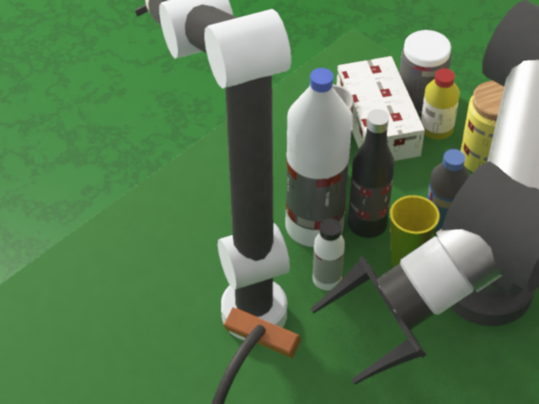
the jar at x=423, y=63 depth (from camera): 6.3 feet
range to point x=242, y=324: 4.8 feet
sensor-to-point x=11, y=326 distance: 5.7 feet
